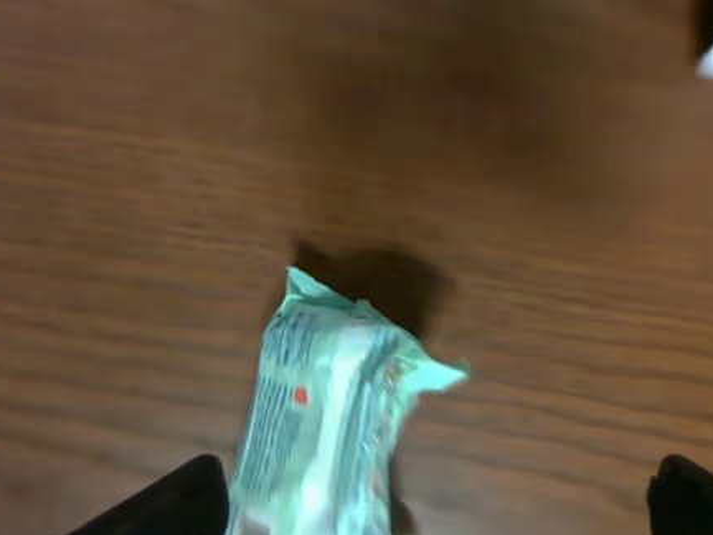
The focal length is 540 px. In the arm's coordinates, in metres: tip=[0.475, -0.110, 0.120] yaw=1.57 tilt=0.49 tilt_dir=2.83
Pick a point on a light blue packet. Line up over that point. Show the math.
Light blue packet: at (349, 370)
Where the gripper would land: (383, 386)
Offset right in the image ≈ -0.014 m
Offset up in the image ≈ 0.013 m
Image right, in the arm's axes = (cos(yaw), sin(yaw)) = (cos(1.57), sin(1.57)) = (0.001, 1.000)
Image up, in the arm's axes = (-sin(yaw), cos(yaw)) = (-1.000, 0.001)
Move = offset right × image right + offset up × image up = -0.014 × (0.001, 1.000) + 0.013 × (-1.000, 0.001) = (-0.013, -0.014) m
Goal = tip + move = (0.475, -0.110) + (-0.013, -0.014) = (0.462, -0.124) m
Distance to move = √((-0.013)² + (-0.014)²) = 0.019 m
Lined up to begin with (within 0.02 m)? 0.019 < 0.02, so yes
